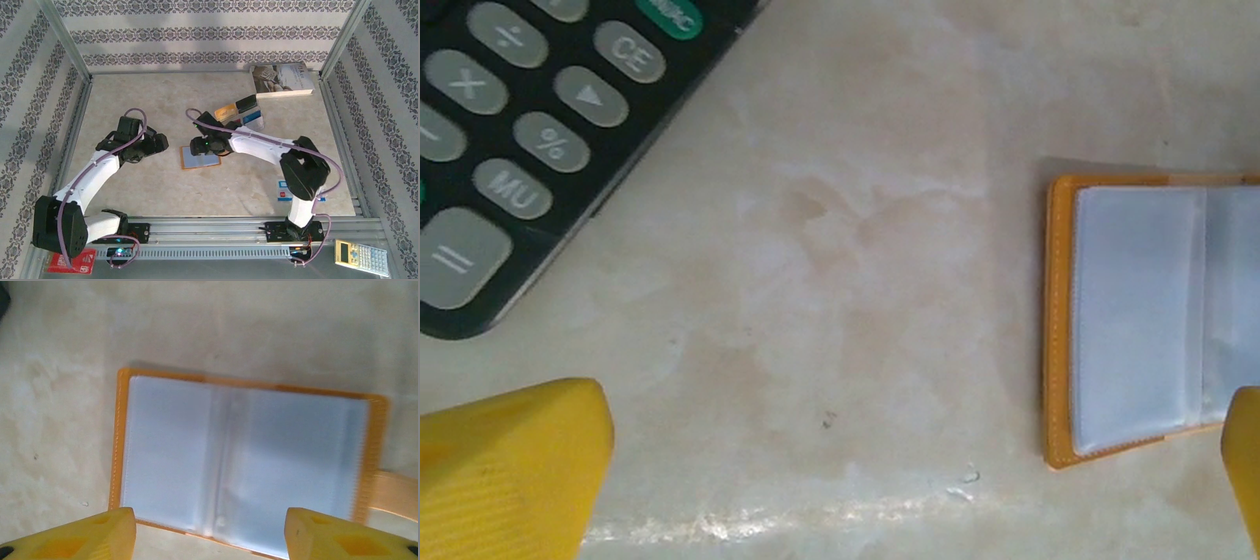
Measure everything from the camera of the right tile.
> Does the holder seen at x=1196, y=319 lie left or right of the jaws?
Looks like right.
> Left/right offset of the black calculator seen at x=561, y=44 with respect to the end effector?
Should be 8.3 centimeters left.
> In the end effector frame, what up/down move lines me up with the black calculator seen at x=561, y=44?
4.0 centimeters up in the wrist view.
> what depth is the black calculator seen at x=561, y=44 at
About 14.3 centimeters from the camera.
